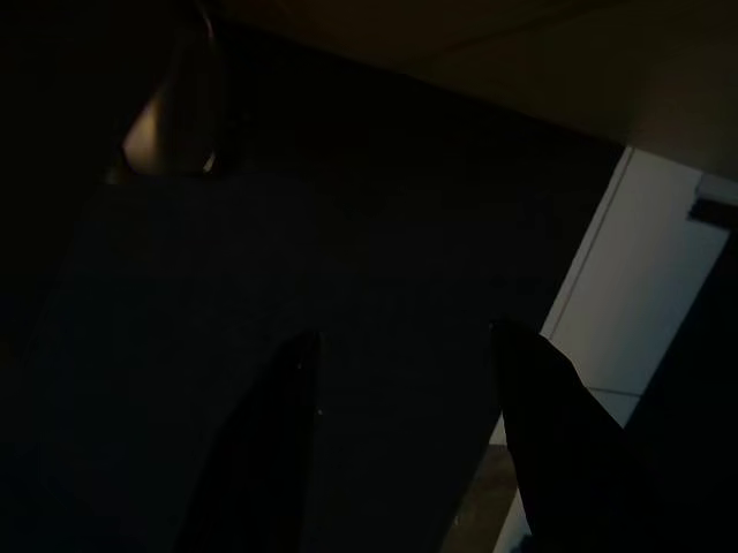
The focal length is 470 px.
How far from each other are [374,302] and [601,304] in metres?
0.389

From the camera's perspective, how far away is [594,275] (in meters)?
0.754

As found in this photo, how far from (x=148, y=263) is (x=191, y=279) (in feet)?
0.189

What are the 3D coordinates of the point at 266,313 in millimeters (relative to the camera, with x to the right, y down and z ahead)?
(-150, 63, 665)

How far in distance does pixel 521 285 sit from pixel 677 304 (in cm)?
31.1

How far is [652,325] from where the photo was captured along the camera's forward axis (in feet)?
2.693

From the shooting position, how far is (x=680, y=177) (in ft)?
2.367

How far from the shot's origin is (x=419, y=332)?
72.4cm

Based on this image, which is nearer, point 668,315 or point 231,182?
point 231,182

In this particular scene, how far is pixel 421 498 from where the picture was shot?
86.1cm

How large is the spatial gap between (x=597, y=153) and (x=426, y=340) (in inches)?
14.70

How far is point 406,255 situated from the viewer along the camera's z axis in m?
0.670

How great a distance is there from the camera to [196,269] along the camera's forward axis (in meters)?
0.622

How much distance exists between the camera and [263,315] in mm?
664

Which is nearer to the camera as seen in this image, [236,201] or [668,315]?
[236,201]

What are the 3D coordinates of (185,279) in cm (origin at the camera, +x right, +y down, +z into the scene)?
(-25.1, 1.3, 62.5)

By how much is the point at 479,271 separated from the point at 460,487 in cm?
43.8

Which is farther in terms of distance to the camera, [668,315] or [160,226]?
[668,315]

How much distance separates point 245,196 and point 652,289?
2.222 feet

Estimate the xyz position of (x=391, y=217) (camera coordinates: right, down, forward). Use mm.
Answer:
(27, -73, 645)

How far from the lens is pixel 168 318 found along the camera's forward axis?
64.1 centimetres
